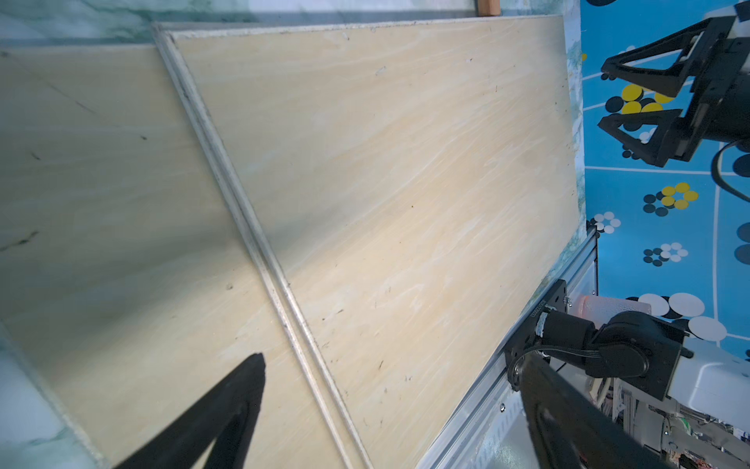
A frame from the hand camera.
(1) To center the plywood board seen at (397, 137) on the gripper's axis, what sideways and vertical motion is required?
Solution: Right: 0.007 meters; up: 0.051 meters.
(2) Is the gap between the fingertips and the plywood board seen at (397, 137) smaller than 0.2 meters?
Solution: Yes.
